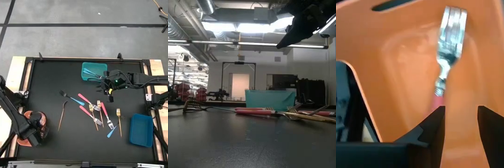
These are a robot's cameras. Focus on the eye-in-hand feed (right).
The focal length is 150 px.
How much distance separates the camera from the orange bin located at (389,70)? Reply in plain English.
20.3 cm, roughly.

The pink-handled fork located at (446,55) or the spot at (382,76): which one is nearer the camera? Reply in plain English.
Going with the pink-handled fork located at (446,55).

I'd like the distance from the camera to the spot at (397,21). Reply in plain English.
Its depth is about 15.7 cm.

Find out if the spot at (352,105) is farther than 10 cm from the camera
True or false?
true

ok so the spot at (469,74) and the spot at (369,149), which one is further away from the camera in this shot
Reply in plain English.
The spot at (469,74) is further.

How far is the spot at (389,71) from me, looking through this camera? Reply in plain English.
Its depth is about 20.3 cm.

